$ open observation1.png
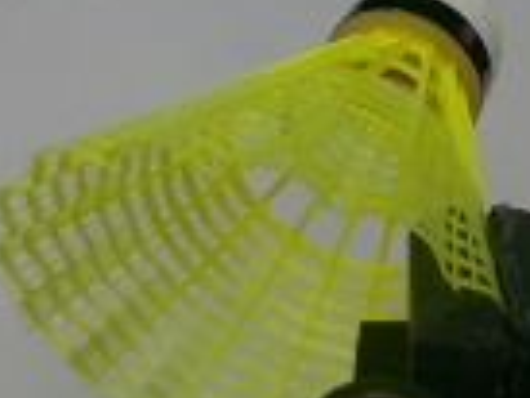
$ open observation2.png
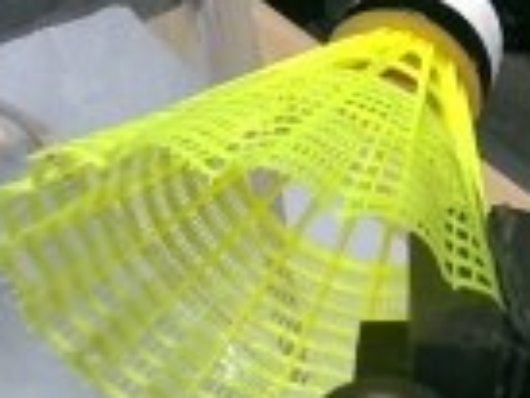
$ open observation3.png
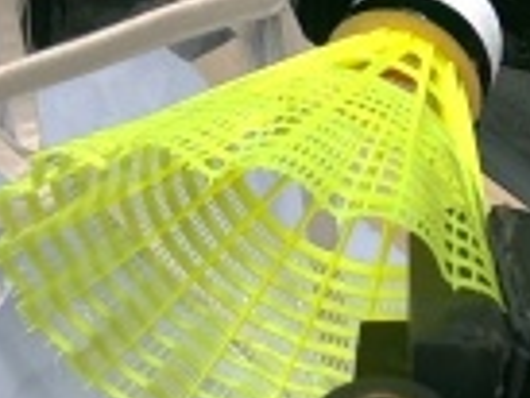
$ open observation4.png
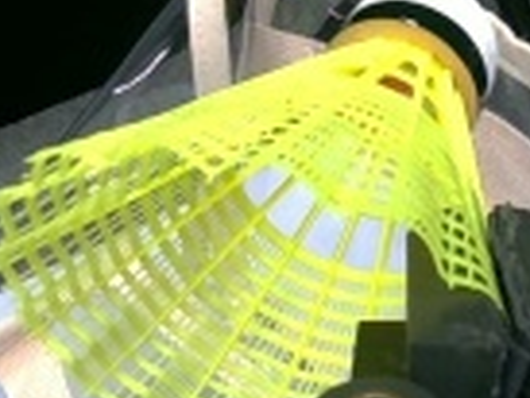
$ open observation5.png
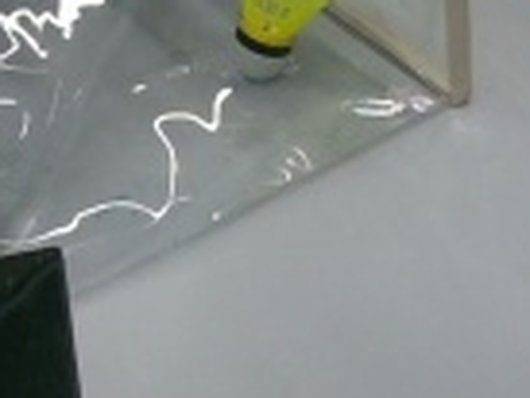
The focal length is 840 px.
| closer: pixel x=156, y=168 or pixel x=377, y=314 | Pixel x=377, y=314 |
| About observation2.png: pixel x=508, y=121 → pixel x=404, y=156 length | 146.6 cm |
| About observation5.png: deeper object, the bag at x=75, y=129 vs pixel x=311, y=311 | The bag at x=75, y=129 |
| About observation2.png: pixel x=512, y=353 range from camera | 7.7 cm |
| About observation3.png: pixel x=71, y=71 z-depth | 20.7 cm |
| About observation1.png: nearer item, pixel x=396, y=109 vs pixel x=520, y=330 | Pixel x=520, y=330 |
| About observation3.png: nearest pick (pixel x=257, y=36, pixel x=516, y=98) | Pixel x=257, y=36 |
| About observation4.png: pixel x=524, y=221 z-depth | 10.7 cm |
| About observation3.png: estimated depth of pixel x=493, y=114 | 154.2 cm |
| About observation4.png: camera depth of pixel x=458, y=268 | 9.4 cm |
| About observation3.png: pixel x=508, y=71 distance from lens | 163.2 cm |
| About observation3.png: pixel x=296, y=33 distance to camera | 23.1 cm |
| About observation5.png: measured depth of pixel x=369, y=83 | 39.5 cm |
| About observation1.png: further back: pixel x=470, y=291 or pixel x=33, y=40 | Pixel x=33, y=40 |
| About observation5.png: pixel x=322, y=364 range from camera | 28.9 cm |
